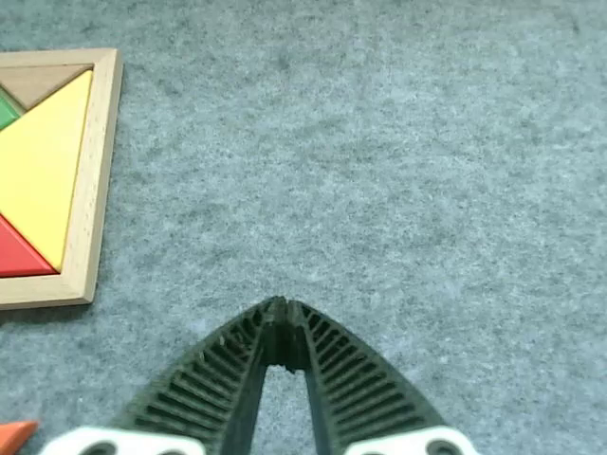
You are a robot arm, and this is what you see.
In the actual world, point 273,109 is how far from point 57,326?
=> 5.0 in
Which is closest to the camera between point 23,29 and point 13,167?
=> point 13,167
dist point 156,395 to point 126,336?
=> 3.2 in
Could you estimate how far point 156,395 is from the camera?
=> 3.4 in
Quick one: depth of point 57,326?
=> 6.3 in
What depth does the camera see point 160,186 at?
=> 7.2 in
